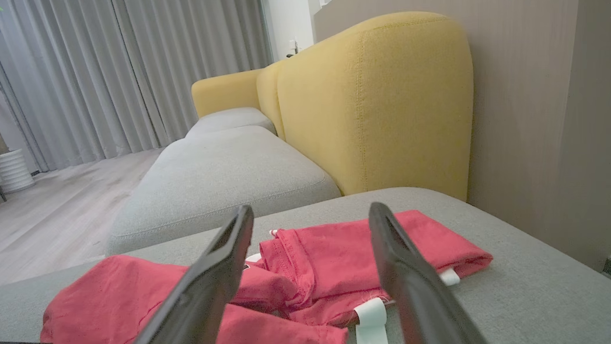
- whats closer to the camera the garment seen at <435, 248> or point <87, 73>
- the garment seen at <435, 248>
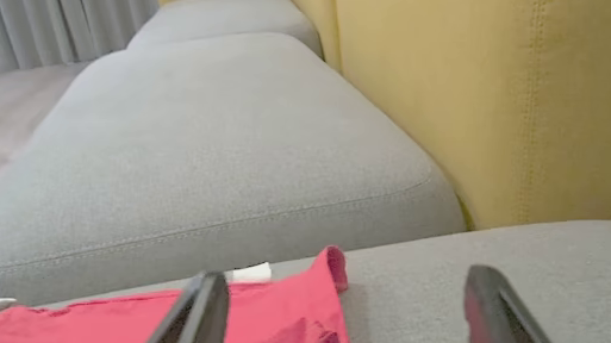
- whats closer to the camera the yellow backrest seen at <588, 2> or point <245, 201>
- the yellow backrest seen at <588, 2>
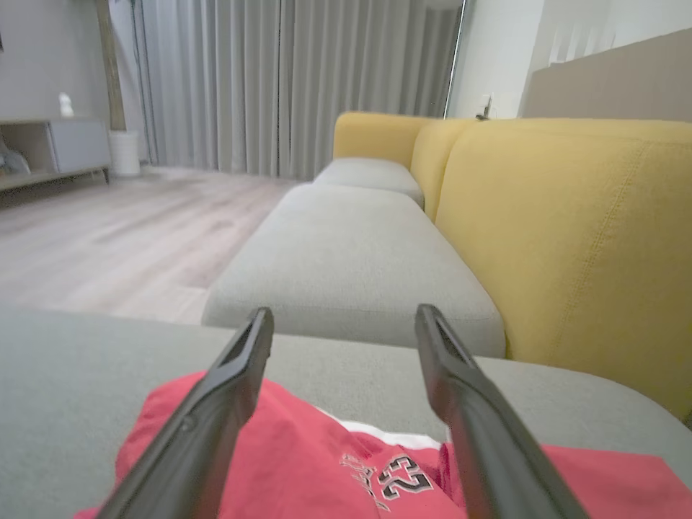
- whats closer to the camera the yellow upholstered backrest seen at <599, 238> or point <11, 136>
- the yellow upholstered backrest seen at <599, 238>
